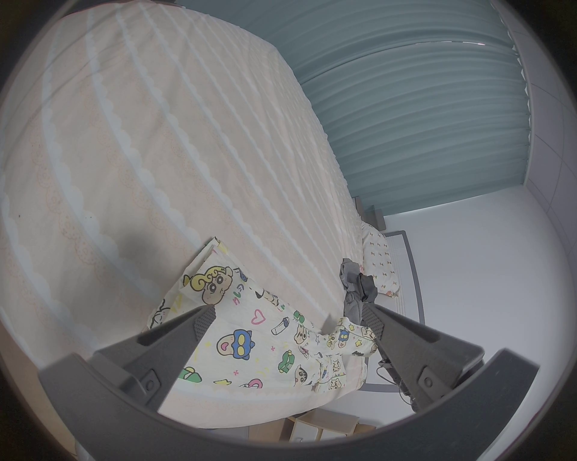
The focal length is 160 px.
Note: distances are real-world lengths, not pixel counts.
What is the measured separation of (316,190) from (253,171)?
0.328 meters

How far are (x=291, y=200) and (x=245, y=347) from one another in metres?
0.324

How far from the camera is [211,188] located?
0.205 metres

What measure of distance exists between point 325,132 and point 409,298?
5.241ft

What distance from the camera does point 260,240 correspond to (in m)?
0.272

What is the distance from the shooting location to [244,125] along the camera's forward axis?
0.944 feet

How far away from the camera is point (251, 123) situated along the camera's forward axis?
30.8 cm

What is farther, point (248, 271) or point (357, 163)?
point (357, 163)

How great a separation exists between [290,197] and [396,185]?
161.8cm

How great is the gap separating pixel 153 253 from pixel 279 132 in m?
0.438

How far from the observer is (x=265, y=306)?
20.2 centimetres

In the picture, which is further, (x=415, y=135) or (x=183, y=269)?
(x=415, y=135)

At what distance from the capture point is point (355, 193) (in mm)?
1724

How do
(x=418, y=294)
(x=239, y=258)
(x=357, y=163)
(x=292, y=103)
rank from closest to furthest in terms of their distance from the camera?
(x=239, y=258) → (x=292, y=103) → (x=418, y=294) → (x=357, y=163)

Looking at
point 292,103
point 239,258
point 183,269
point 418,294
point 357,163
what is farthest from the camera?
point 357,163

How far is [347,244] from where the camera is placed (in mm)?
804

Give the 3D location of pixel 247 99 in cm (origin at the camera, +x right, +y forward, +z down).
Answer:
(-9.9, 31.1, -32.8)

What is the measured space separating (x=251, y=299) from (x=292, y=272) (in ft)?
0.519

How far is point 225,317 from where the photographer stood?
6.27 inches

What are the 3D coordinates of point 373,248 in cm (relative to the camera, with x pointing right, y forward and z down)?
(75.0, 124.7, 15.2)

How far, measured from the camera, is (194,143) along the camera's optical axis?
0.615 ft

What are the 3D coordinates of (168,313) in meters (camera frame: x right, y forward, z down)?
(-0.107, 0.109, 0.075)

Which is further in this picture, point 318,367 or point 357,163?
point 357,163
